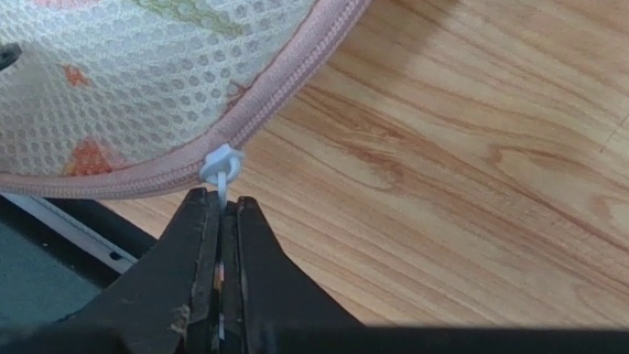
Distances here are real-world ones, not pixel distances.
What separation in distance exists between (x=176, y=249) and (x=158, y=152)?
50mm

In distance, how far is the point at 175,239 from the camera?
10.9 centimetres

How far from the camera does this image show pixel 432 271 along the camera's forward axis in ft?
0.610

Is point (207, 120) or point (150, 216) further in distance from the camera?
point (150, 216)

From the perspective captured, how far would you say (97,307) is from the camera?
8.4 centimetres

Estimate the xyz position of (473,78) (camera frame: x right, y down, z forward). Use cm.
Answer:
(3.5, -2.2, 16.5)

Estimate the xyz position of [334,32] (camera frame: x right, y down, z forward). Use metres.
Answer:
(0.003, -0.027, 0.131)

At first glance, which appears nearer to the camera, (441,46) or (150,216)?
(441,46)

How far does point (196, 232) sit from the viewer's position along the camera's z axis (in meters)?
0.113

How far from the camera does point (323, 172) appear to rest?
18.8 cm

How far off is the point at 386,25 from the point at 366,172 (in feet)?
0.124

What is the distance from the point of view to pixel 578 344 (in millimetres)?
36

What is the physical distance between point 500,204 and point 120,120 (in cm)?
9.0

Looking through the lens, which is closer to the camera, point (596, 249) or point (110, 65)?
point (110, 65)

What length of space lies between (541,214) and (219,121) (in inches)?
3.07

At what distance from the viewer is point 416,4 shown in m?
0.163

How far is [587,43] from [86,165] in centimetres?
11.1

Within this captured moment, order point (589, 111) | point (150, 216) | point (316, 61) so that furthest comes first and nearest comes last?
point (150, 216), point (589, 111), point (316, 61)

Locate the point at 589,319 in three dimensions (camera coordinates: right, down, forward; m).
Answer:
(0.063, 0.032, 0.175)

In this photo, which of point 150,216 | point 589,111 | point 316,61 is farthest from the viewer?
point 150,216

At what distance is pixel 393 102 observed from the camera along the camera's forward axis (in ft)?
0.570

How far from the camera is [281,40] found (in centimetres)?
13.4

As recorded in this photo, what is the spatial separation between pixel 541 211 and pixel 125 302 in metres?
0.113
